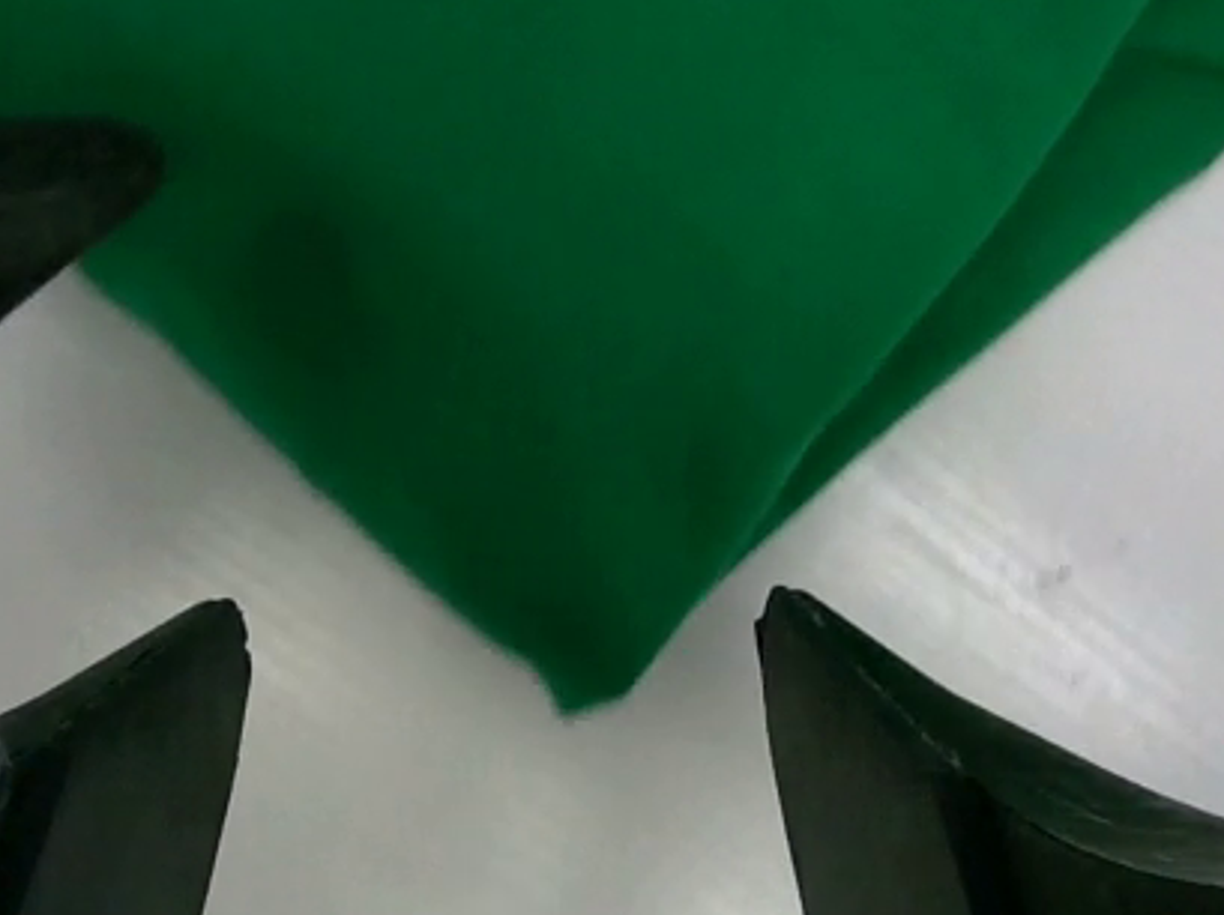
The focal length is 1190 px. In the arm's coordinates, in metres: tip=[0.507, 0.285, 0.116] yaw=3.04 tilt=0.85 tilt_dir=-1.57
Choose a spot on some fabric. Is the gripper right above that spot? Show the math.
Fabric: pixel (629, 106)
Spot straight below the gripper: (533, 588)
Error right in the picture ≈ 0.016 m
Error up in the picture ≈ 0.070 m
Picture right, in the arm's axes = (cos(yaw), sin(yaw)) = (cos(3.04), sin(3.04)) = (-0.995, 0.101)
Picture up, in the arm's axes = (-sin(yaw), cos(yaw)) = (-0.101, -0.995)
Move = error right × picture right + error up × picture up = 0.016 × (-0.995, 0.101) + 0.070 × (-0.101, -0.995) = (-0.023, -0.068) m
Goal = tip + move = (0.507, 0.285) + (-0.023, -0.068) = (0.484, 0.217) m
Length of the move = √((-0.023)² + (-0.068)²) = 0.072 m
Lined up (within 0.02 m)? 0.072 ≥ 0.02, so no
